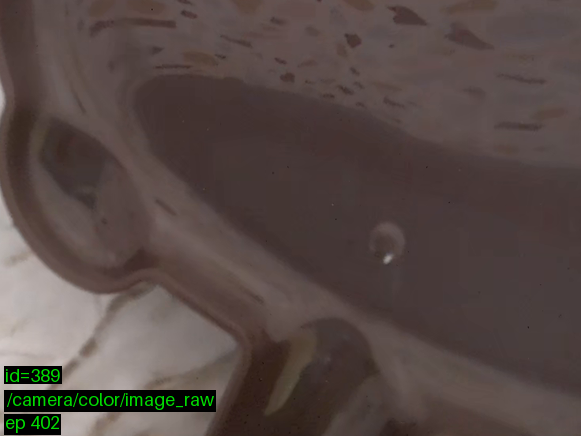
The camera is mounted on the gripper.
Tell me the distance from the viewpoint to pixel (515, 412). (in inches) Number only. 3.6
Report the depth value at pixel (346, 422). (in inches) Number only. 3.3
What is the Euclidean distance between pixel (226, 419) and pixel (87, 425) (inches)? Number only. 1.2
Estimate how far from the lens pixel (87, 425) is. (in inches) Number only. 3.6
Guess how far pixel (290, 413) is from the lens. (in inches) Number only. 3.2
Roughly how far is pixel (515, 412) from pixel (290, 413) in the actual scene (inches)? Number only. 1.4
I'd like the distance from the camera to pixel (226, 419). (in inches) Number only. 3.2
